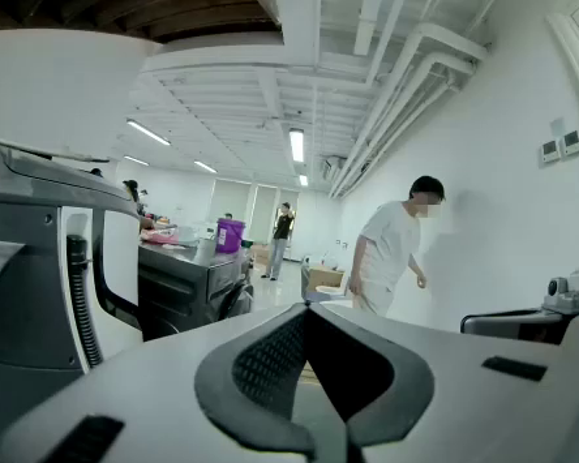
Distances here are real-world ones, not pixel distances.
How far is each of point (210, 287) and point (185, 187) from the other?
16.942ft

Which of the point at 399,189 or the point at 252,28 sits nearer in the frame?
the point at 252,28

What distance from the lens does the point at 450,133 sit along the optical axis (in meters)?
1.106

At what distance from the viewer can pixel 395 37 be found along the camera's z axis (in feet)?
3.150

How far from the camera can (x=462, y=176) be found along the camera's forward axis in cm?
101.4

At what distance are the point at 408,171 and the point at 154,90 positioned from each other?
3422mm

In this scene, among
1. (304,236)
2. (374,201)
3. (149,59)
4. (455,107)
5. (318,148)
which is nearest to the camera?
(455,107)

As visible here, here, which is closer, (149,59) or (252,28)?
(252,28)

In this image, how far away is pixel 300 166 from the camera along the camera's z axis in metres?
4.274

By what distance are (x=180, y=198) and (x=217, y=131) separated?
7.768 ft

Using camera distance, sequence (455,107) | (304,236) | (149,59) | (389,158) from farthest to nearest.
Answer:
(304,236) > (389,158) > (149,59) > (455,107)

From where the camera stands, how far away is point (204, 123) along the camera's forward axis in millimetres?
3230

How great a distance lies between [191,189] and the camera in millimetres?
4964

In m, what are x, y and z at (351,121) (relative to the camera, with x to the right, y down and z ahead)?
(0.856, -1.519, 2.418)

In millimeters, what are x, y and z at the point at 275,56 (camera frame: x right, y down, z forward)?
(-134, -1411, 1255)

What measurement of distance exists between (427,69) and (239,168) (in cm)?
450.2

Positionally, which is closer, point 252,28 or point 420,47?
point 420,47

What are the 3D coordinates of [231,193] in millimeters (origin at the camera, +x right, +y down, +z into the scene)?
(-1511, -960, 4982)

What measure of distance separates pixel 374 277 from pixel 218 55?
2.186 m

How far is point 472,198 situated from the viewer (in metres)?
0.925

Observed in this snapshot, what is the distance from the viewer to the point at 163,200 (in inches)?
197.44

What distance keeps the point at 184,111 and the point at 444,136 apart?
3.557 m

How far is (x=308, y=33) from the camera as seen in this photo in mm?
971
